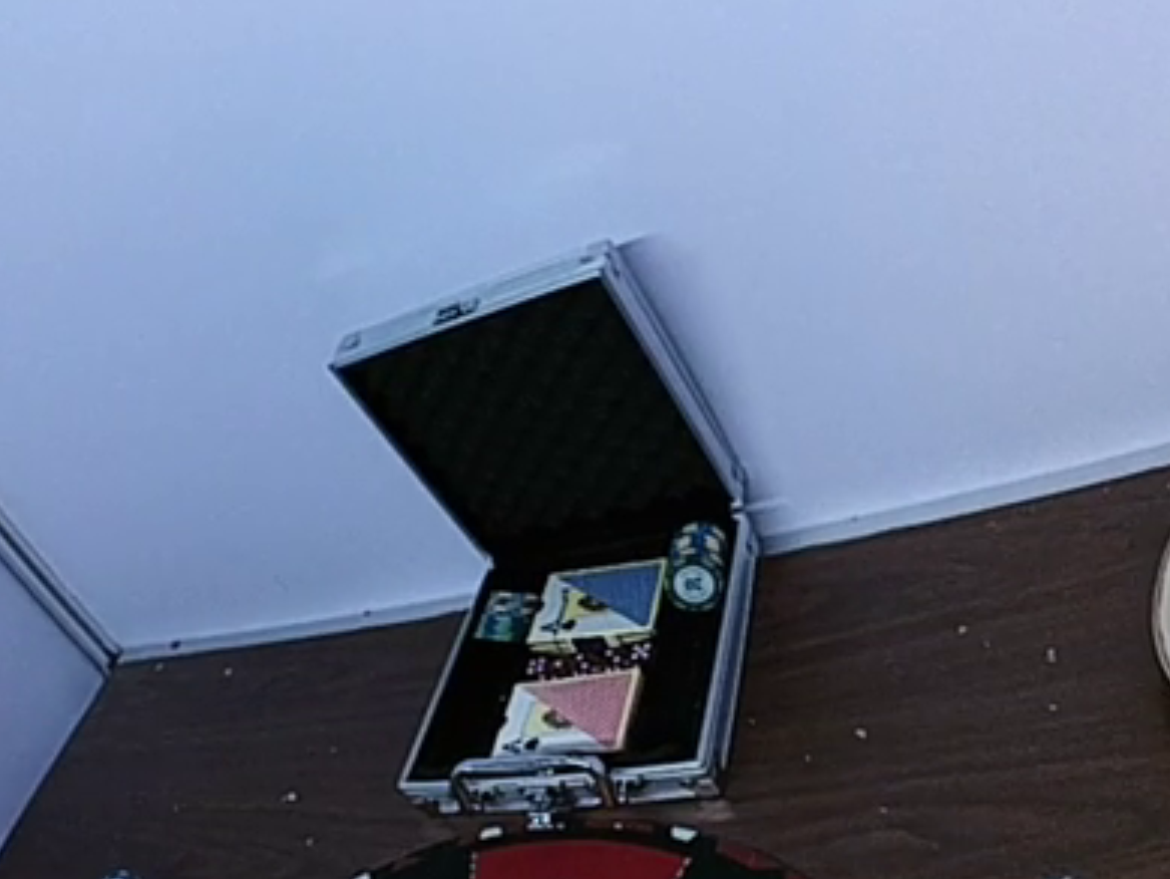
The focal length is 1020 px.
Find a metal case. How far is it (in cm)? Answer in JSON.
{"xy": [488, 422], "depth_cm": 66.1}
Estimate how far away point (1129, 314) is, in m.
0.55
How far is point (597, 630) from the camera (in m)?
0.66
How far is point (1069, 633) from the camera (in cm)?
50.9
